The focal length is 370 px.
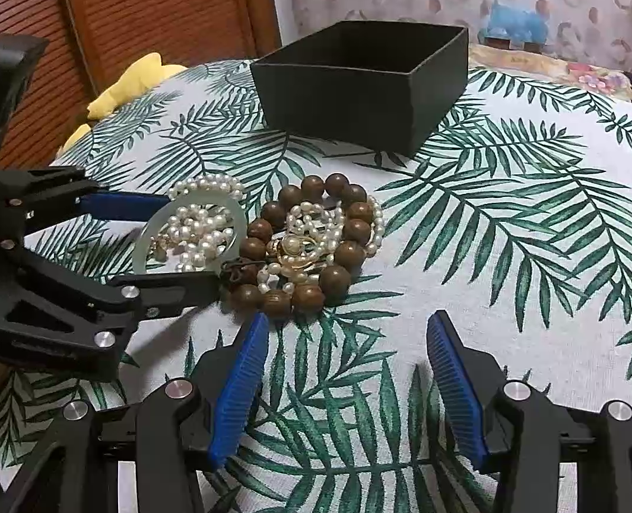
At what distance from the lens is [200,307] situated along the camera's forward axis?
17.1 cm

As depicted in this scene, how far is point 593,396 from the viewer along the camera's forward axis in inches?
4.03

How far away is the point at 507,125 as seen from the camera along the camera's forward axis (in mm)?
230

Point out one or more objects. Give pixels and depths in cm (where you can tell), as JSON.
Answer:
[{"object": "bangle", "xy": [142, 244]}, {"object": "round table", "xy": [586, 303], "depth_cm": 12.8}, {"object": "wooden beads", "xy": [350, 253], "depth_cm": 16.2}]

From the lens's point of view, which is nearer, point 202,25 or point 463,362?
point 463,362

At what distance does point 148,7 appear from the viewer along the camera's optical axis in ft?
2.791

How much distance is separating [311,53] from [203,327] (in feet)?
0.811

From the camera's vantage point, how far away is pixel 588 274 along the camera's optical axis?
137 mm

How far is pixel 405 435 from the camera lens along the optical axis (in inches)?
4.54

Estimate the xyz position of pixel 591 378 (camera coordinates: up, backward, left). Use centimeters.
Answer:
(-5.1, -10.7, -10.5)

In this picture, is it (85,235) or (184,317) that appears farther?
(85,235)

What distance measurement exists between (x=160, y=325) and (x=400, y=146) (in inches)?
6.86

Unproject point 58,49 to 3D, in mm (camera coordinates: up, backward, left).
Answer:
(534, -688, 720)

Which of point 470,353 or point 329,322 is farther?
point 329,322

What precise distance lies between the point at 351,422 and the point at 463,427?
5.6cm

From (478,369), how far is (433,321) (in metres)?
0.031

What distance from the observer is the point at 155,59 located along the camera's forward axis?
2.255 feet

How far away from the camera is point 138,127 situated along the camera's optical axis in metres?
0.356
